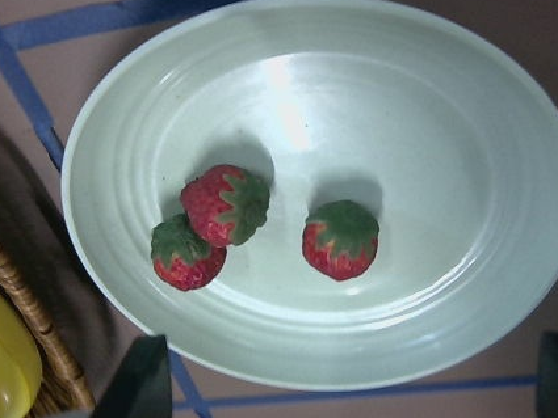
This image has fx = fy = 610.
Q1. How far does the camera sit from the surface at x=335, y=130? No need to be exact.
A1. 23 centimetres

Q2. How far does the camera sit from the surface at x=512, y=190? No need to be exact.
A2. 23 centimetres

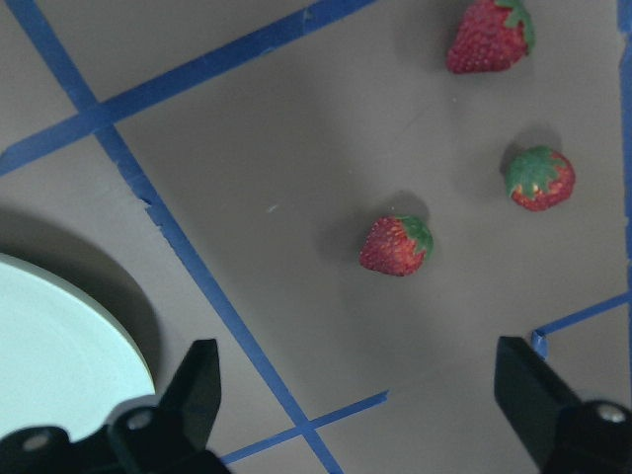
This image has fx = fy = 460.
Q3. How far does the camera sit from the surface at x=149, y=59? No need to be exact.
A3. 19 centimetres

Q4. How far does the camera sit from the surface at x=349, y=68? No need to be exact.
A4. 20 centimetres

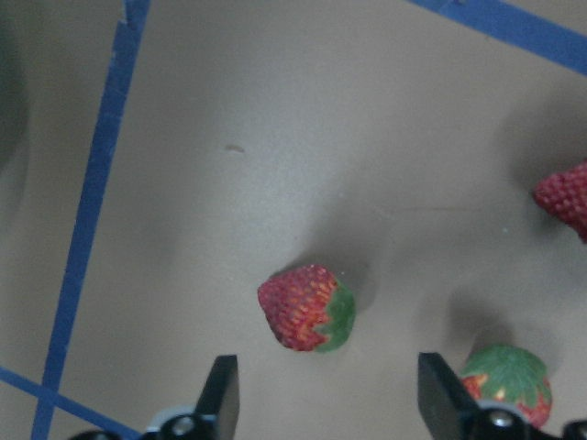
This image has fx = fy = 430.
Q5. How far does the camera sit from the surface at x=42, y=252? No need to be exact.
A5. 19 centimetres

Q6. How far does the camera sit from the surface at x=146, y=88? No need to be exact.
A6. 16 centimetres

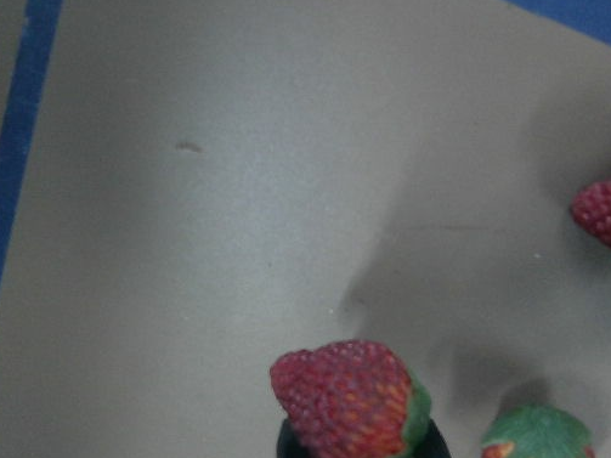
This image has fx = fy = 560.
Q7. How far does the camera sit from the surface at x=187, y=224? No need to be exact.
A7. 17 centimetres

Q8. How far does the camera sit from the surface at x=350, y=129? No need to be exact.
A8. 15 centimetres

